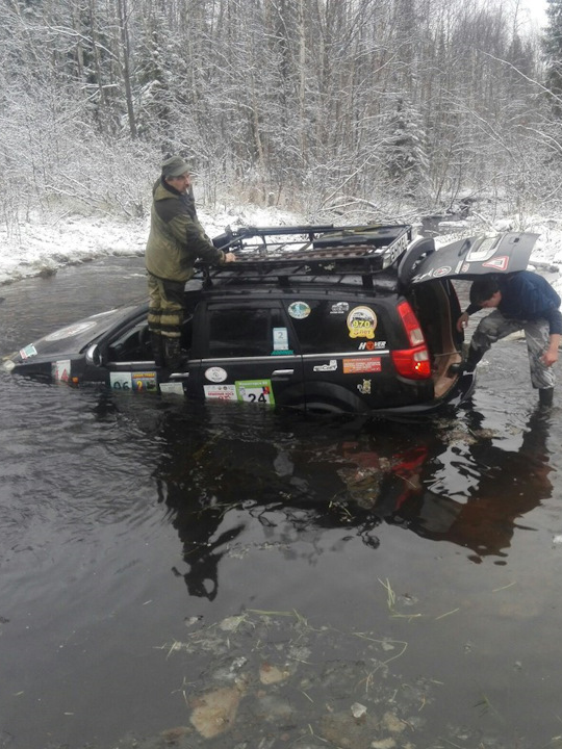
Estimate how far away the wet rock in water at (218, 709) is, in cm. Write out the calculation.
Edge pixels: (215, 689), (215, 737)
True span ≈ 24.3 cm
Span in pixels = 737 - 689 = 48 px
Focal length ≈ 650 px
Distance from the camera = focal length × true span / span in pixels = 650 × 24.3 / 48 = 329.1 cm
